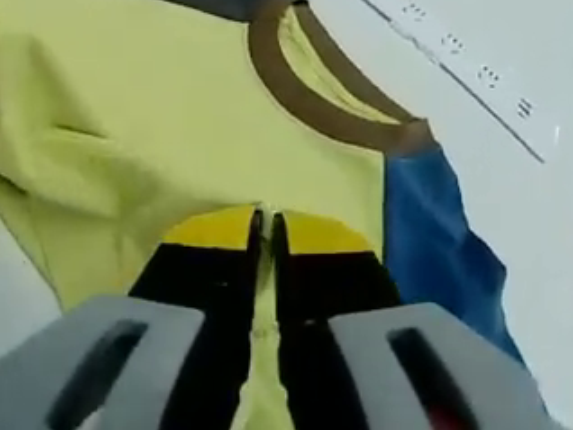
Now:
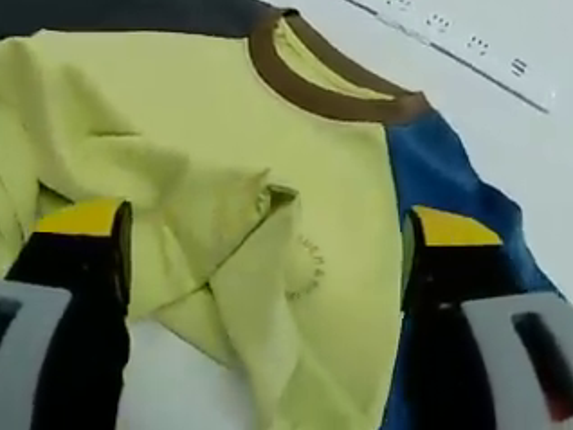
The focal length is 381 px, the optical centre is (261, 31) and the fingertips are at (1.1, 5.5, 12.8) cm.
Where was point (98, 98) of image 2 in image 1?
[63, 82]
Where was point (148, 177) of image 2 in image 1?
[113, 182]
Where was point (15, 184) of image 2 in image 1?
out of view
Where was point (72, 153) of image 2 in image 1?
[26, 144]
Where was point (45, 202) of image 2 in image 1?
out of view
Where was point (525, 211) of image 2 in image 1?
[509, 272]
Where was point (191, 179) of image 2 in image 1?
[163, 191]
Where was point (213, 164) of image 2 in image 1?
[189, 175]
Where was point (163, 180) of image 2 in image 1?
[129, 188]
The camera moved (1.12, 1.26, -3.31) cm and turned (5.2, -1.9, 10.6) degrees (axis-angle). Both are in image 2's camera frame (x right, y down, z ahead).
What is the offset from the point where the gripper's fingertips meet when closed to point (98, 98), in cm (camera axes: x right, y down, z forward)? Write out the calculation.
In image 1: (63, 82)
Lens distortion: significant, but it mostly cancels in the depth
Without the rotation = (63, 82) rotated by (-5.2, 1.9, -10.6) degrees = (91, 151)
Parallax in y = 151 - 98 = 53 px
Pixels from centre = 151 - 31 = 120 px
Depth = (focal length * move down - pixels from centre * move ahead) / parallax = (381 * 1.26 - 120 * (-3.31)) / 53 = (480.06 - (-397.2)) / 53 = 877.26 / 53 = 16.6 cm
Right of the camera: about -7.6 cm
Down from the camera: about 3.1 cm
From the fingertips = (right, down, depth) - fingertips = (-7.6, 3.1, 16.6) - (1.1, 5.5, 12.8) = (-8.7, -2.4, 3.8) cm
Would the fingertips close on that exact spot? no
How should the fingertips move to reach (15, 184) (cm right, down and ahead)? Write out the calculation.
In image 1: out of view, so can't triangulate
Depth by eye: about 13.4 cm
Right of the camera: about -11.0 cm
Down from the camera: about 6.9 cm
From the fingertips = (right, down, depth) - fingertips = (-11.0, 6.9, 13.4) - (1.1, 5.5, 12.8) = (-12.1, 1.4, 0.6) cm
Would the fingertips close on that exact spot? no
